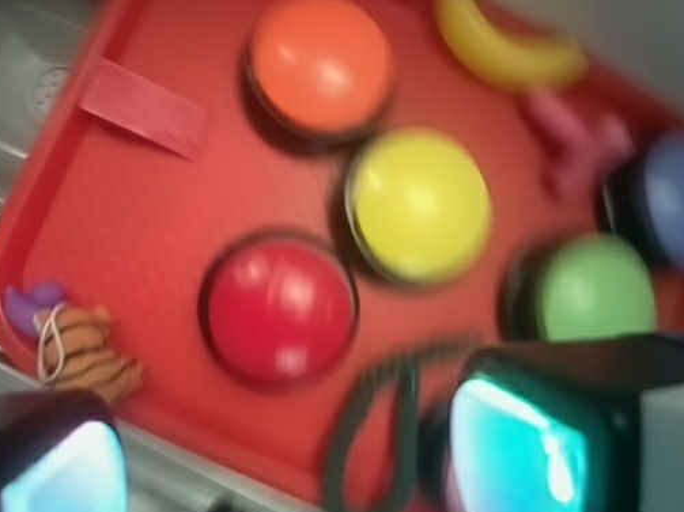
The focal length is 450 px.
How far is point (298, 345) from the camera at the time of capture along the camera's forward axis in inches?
8.69

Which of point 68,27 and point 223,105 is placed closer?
point 223,105

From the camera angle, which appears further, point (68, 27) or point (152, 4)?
point (68, 27)

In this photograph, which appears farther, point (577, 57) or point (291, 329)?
point (577, 57)

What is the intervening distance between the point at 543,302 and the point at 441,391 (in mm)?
74

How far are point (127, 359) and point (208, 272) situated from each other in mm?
62

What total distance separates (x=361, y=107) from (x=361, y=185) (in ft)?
0.13

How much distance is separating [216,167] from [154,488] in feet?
0.58

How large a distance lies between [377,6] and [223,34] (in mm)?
94

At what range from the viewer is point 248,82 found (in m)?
0.25

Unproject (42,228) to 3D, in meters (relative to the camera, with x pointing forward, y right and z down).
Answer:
(0.227, -0.163, -0.015)

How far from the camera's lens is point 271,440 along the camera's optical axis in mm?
242

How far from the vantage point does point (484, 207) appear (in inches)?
9.46

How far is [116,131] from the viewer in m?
0.24

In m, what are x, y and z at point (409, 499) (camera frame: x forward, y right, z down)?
(0.245, 0.038, 0.133)

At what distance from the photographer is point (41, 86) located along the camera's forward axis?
0.29 meters

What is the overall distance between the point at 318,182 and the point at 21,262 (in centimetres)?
16.9

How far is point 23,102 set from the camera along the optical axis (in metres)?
0.28

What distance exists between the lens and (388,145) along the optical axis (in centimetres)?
23.3

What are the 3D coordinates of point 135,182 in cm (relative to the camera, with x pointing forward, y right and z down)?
(23.7, -11.4, -4.1)

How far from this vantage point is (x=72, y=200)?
23.1 centimetres
